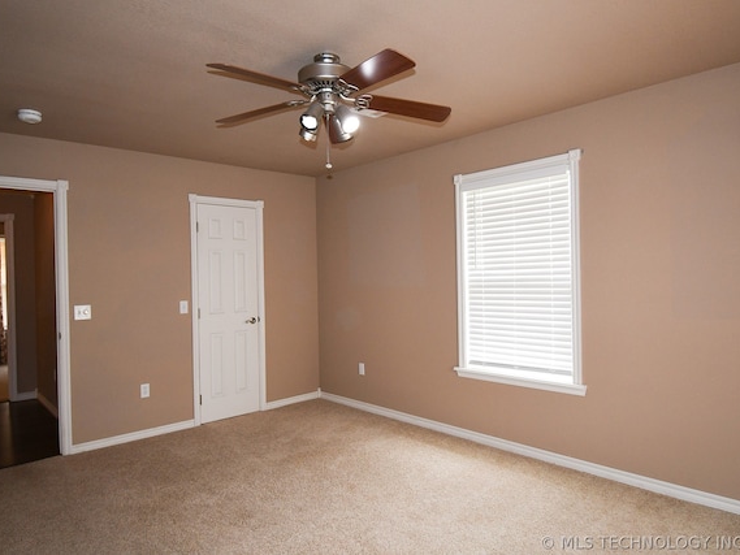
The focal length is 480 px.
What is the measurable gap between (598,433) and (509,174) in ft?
6.73

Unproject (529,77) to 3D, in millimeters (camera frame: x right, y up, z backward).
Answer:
(980, 1226, -2942)

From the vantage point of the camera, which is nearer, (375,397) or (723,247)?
(723,247)

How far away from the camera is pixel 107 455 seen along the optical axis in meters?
4.07

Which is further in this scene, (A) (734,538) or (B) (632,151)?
(B) (632,151)

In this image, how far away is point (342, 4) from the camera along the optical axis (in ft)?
6.97

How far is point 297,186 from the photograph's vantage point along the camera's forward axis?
18.7 feet

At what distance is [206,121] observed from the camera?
367cm

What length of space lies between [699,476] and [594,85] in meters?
2.54

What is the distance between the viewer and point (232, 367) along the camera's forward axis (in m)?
5.14

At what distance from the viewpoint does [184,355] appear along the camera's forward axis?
4.82m

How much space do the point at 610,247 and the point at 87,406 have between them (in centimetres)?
441

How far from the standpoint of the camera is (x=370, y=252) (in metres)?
5.17

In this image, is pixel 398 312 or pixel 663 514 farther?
pixel 398 312

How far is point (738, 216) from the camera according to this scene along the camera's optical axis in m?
2.80

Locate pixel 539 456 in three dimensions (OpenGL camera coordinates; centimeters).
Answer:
(131, -139, -372)

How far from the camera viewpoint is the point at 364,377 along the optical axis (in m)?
5.26

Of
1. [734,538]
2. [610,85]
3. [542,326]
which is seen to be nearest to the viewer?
[734,538]

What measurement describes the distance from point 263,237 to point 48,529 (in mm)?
3242

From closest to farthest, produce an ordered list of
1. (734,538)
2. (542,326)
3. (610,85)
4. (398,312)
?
(734,538), (610,85), (542,326), (398,312)

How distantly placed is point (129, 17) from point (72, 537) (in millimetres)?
2802

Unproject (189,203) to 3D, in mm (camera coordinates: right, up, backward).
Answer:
(-1801, 739, -4853)

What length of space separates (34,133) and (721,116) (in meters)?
4.91
